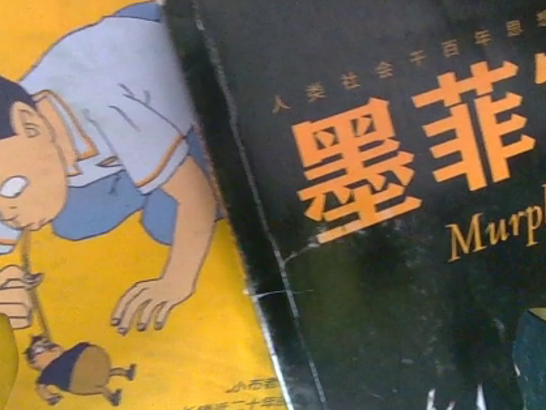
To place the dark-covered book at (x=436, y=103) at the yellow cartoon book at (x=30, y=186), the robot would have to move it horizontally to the left in the image.
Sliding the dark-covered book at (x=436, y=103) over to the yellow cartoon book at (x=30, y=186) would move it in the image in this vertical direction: down.
